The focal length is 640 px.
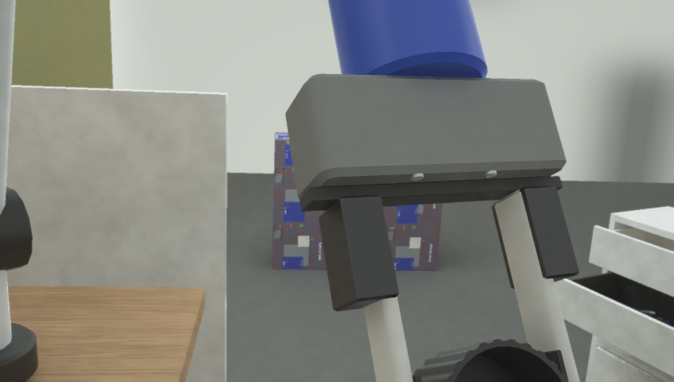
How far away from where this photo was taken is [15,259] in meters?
0.59

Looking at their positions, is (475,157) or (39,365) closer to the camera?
(475,157)

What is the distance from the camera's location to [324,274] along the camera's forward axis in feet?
9.85

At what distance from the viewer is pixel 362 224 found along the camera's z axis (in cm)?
23.4

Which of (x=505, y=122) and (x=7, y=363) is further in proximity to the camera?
(x=7, y=363)

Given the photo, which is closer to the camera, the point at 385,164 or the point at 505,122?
the point at 385,164

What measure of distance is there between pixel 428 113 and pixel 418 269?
2.91m

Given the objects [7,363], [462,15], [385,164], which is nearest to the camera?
[385,164]

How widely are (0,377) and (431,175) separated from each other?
512 millimetres

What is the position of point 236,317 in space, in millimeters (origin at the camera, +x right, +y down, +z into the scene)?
(-397, 498, 2516)

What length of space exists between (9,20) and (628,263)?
1554 mm

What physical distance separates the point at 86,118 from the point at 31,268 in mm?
275

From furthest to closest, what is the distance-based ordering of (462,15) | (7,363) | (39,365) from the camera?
(39,365), (7,363), (462,15)

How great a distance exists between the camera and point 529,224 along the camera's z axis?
26.3 cm

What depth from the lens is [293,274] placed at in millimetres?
2985

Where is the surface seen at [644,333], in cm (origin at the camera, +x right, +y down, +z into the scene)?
(70.8, 32.9, 146.8)

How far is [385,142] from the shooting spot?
0.24 m

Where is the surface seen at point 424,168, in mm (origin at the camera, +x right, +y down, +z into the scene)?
(34, -9, 245)

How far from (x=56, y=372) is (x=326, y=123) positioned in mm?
527

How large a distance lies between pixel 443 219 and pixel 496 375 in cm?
383.0

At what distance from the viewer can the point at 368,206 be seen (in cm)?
23.7

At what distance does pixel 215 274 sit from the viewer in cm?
110.6

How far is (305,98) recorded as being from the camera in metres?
0.24
